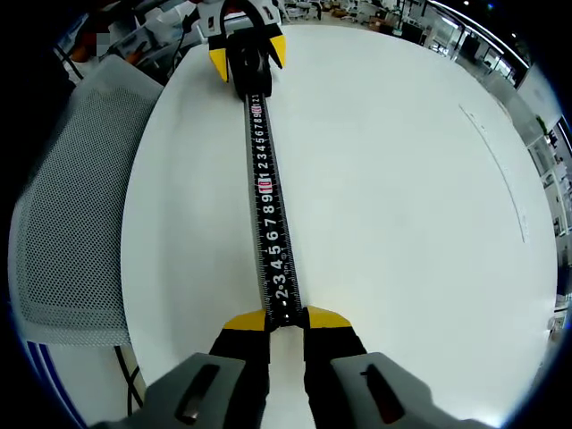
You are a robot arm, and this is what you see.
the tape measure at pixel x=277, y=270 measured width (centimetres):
2
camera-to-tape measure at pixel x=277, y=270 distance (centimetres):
12
